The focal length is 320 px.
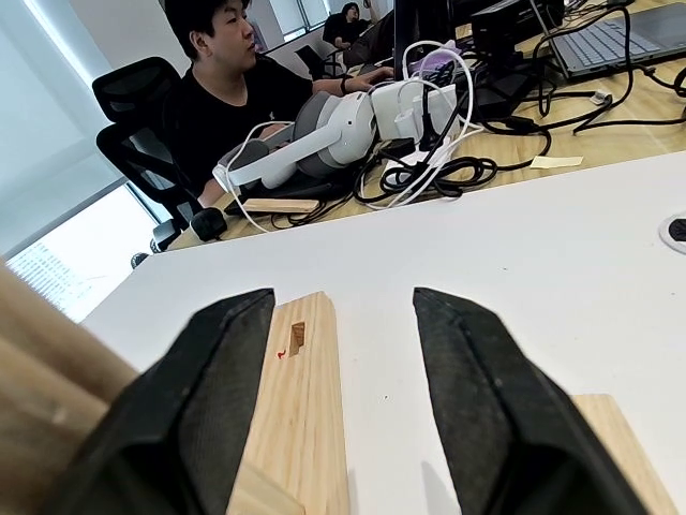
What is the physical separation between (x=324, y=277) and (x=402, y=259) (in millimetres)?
90

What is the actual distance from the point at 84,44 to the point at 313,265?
1513mm

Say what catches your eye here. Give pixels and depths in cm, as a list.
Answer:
- slotted bar (301, 408): 21.4 cm

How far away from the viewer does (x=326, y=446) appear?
18.7 centimetres

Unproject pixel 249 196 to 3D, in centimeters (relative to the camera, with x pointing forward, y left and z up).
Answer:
(58.9, 16.9, 14.7)

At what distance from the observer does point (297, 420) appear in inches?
8.22

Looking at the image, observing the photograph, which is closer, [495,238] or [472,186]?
[495,238]

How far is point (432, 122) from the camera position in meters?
0.46

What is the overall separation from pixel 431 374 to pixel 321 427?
132 mm

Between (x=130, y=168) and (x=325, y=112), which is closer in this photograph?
(x=325, y=112)

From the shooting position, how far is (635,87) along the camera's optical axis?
448mm

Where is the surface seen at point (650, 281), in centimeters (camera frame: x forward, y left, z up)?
(22.1, -21.0, -0.2)

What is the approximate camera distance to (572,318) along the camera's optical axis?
8.75 inches

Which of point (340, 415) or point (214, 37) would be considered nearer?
point (340, 415)

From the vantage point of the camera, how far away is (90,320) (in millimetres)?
510

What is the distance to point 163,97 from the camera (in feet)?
4.18

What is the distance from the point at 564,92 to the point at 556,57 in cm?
8.8

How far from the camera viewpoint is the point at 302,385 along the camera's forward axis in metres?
0.23
